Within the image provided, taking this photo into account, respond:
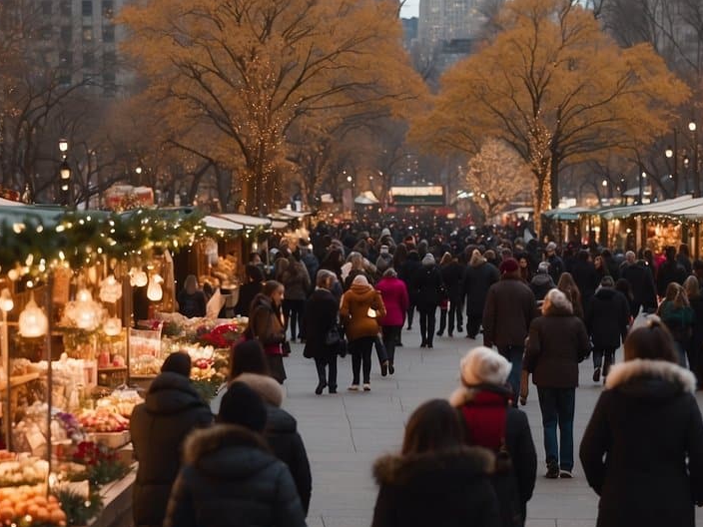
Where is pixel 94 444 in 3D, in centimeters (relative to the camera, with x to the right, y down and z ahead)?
(-178, 126, 1060)

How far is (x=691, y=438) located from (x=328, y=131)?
52482 mm

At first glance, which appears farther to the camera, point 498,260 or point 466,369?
point 498,260

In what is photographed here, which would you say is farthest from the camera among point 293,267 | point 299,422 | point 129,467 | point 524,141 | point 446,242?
point 524,141

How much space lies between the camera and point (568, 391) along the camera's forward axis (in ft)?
43.9

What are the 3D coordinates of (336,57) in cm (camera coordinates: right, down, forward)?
(-49, -654, 4818)

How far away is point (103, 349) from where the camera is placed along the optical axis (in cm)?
1490

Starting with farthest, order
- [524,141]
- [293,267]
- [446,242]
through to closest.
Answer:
[524,141] > [446,242] > [293,267]

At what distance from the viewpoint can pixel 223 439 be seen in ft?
21.0

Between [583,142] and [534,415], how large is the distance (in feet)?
142

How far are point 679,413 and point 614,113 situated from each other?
2042 inches

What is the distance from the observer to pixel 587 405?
1872 cm

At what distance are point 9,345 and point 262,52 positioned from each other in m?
36.3

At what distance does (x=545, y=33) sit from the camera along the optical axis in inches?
2331

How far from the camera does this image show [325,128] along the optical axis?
5435 cm

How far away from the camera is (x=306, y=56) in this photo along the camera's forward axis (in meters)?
48.3

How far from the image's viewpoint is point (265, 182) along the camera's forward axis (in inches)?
2192

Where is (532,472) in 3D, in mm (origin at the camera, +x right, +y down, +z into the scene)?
(931, 1075, 7753)

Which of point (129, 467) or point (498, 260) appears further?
point (498, 260)

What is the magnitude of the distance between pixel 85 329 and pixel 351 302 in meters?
6.70

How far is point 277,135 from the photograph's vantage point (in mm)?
49658

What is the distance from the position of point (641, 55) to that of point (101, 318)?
46056mm
